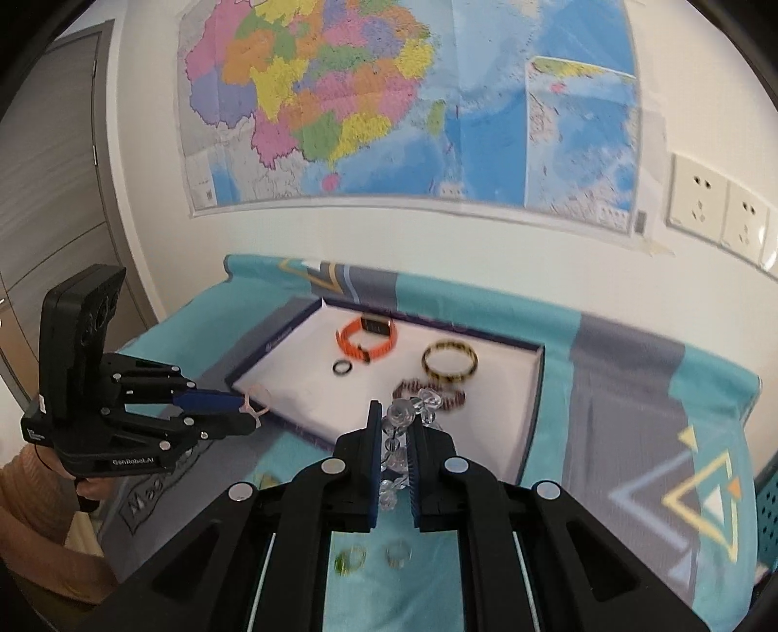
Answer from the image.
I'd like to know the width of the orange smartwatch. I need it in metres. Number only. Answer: 0.068
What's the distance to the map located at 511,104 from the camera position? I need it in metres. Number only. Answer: 0.233
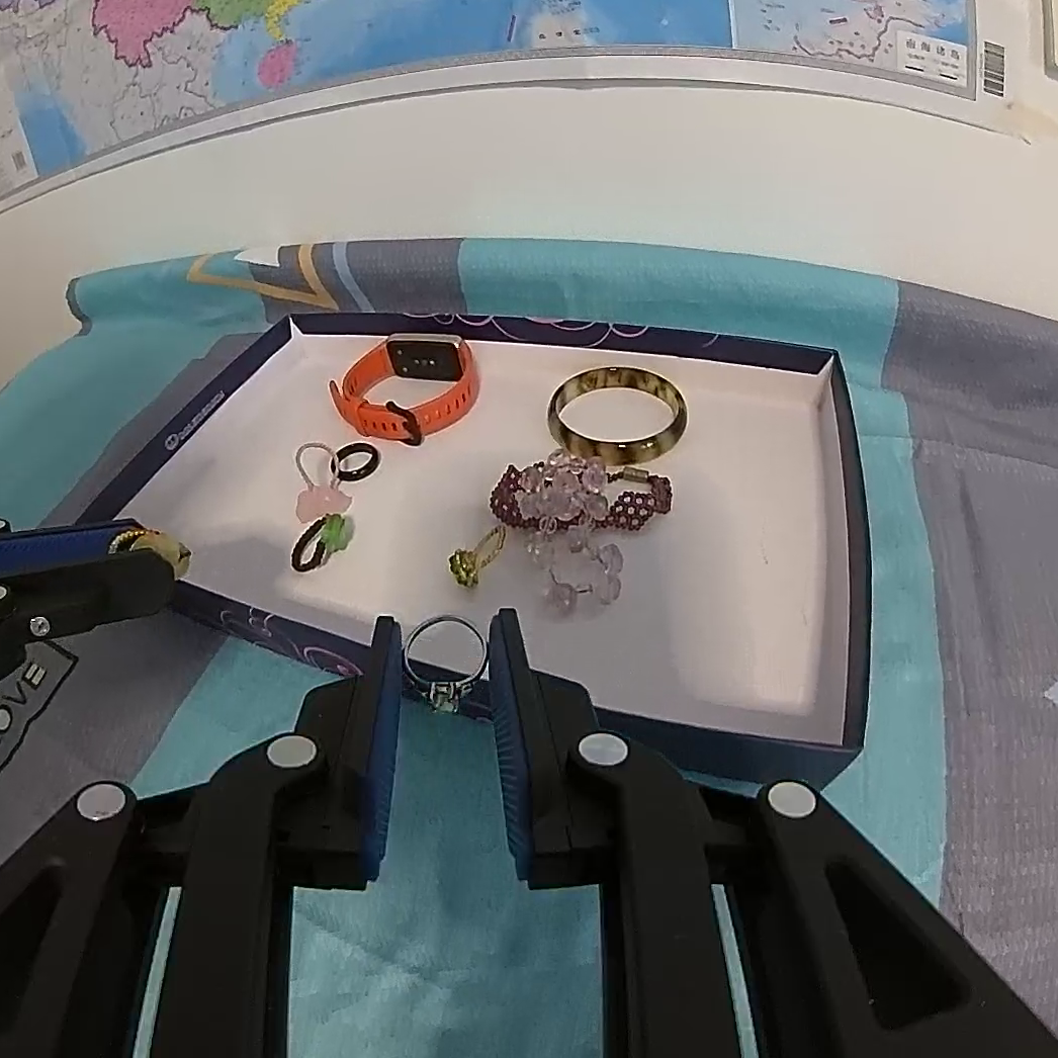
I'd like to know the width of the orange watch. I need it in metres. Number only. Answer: 0.068
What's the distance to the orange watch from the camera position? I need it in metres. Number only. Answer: 0.313
